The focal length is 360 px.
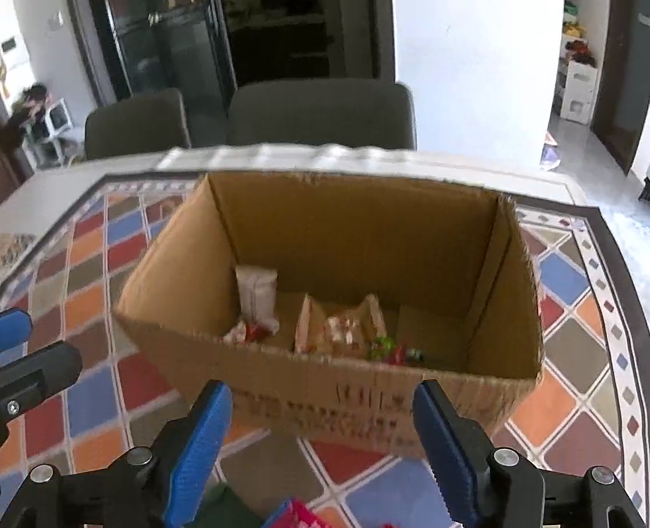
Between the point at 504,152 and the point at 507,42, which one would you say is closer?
the point at 507,42

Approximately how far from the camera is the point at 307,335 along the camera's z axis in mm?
300

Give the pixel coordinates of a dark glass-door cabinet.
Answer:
[154, 5]

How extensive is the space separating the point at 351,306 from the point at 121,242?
0.376m

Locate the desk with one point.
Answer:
(85, 354)

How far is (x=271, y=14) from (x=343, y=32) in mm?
2151

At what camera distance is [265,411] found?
0.220 m

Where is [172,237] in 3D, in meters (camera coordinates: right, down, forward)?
(-0.107, -0.020, 0.237)

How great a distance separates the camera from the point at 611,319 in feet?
1.000

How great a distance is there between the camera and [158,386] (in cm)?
30.7

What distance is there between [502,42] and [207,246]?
1.235 meters

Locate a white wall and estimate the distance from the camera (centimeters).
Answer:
(468, 17), 93.3 centimeters

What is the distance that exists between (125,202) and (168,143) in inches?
11.74

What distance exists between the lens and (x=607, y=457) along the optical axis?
0.204 m

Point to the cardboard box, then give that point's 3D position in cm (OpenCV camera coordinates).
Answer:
[335,400], at (0.5, 7.0, 17.5)

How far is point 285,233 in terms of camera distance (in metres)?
0.300

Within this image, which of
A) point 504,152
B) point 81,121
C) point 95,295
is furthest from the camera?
point 81,121

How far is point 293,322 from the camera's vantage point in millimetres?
331

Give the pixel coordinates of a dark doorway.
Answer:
(628,34)

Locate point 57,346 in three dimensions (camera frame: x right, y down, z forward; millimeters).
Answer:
(-105, 30, 109)

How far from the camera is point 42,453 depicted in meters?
0.248

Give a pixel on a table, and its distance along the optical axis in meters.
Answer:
(44, 197), 0.698 meters

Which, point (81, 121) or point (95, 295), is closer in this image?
point (95, 295)
